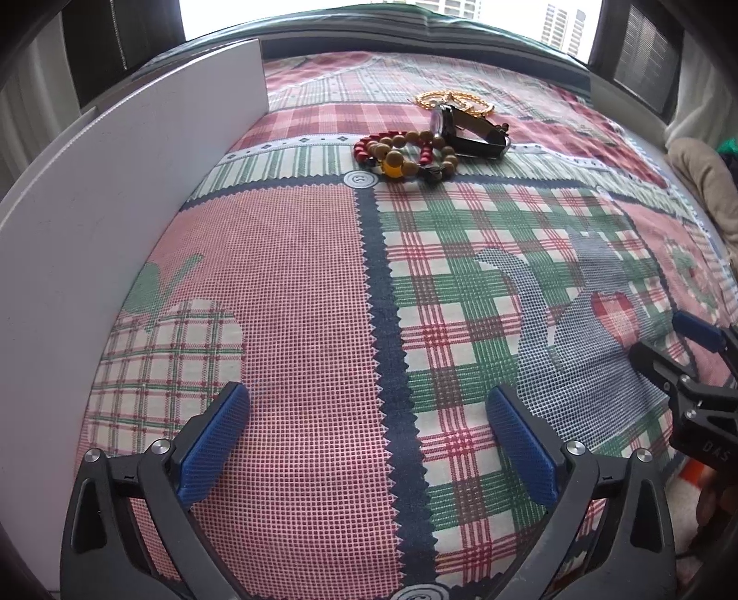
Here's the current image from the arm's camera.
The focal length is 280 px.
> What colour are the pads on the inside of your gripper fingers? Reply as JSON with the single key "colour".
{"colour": "blue"}
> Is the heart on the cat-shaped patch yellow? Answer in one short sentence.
No, the heart on the cat-shaped patch is a pinkish red.
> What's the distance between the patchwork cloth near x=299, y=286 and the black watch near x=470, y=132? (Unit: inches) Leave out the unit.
9.3
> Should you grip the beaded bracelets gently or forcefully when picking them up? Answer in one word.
Gently
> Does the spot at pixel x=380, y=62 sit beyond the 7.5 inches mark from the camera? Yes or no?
Yes
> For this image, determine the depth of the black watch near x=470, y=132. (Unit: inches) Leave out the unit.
9.2
